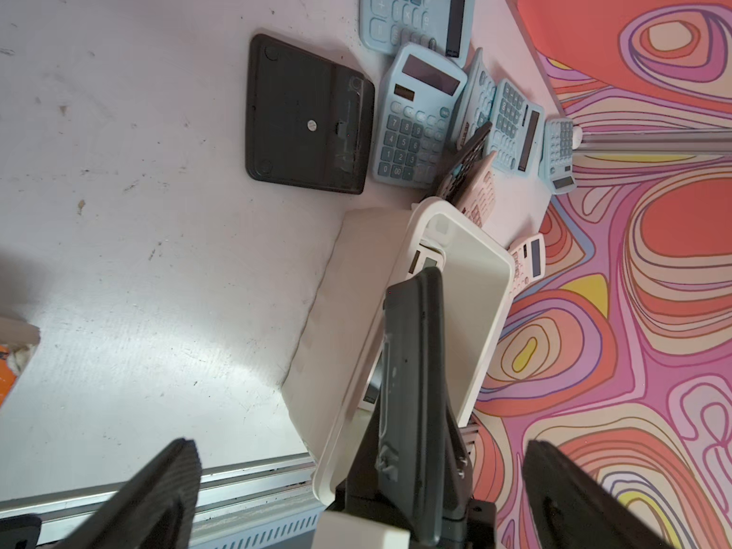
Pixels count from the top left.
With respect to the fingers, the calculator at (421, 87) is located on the right.
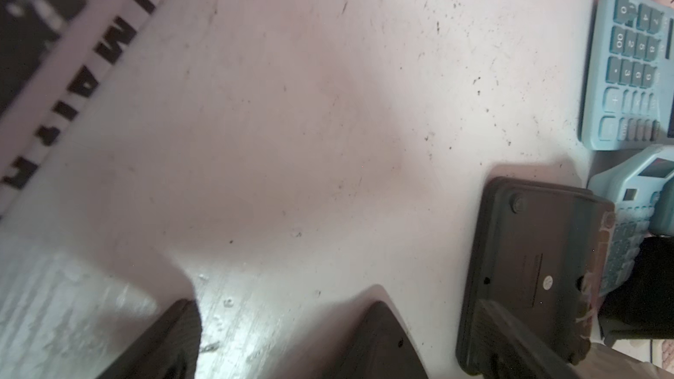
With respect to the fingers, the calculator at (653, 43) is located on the right.
